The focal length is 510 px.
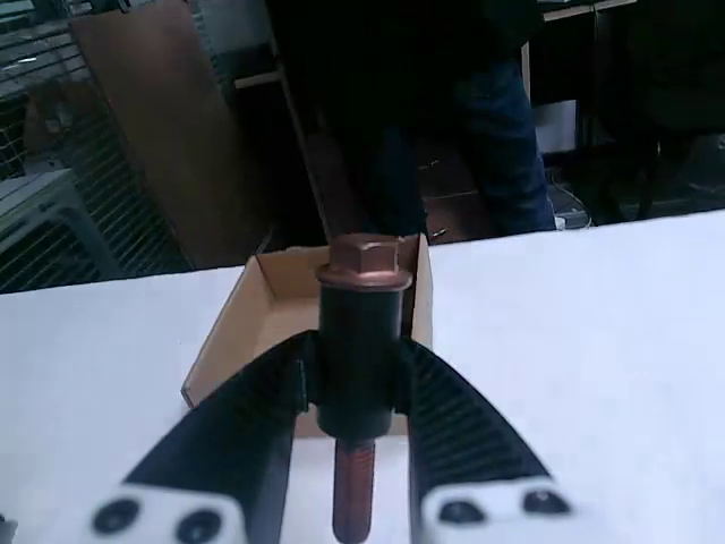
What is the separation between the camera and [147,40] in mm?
1174

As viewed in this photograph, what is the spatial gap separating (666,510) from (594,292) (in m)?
0.18

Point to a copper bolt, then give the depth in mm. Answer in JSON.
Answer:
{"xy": [364, 262], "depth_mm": 118}

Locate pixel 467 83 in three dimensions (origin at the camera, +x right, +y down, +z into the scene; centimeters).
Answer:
(17.7, -36.0, 97.6)

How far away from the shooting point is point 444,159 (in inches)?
52.28

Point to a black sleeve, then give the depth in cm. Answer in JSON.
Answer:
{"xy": [360, 351], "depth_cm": 12.1}

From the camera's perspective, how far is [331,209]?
1364 millimetres

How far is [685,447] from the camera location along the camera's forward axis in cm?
27.3

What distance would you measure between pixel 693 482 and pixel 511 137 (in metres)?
0.89

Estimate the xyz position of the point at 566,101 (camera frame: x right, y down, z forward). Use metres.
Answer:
(0.779, -0.692, 2.077)

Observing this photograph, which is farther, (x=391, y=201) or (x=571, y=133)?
(x=571, y=133)

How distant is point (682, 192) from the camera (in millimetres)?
2000

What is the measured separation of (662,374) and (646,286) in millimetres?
93

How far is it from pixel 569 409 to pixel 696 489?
0.242ft

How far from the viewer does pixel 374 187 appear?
1.11 m

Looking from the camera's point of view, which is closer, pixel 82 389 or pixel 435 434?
pixel 435 434

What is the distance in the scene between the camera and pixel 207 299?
0.51 m

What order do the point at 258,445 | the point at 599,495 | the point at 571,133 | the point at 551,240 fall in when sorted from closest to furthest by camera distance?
the point at 258,445 → the point at 599,495 → the point at 551,240 → the point at 571,133

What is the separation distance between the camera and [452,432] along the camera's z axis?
0.10m

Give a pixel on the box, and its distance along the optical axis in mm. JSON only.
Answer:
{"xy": [255, 329], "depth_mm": 422}
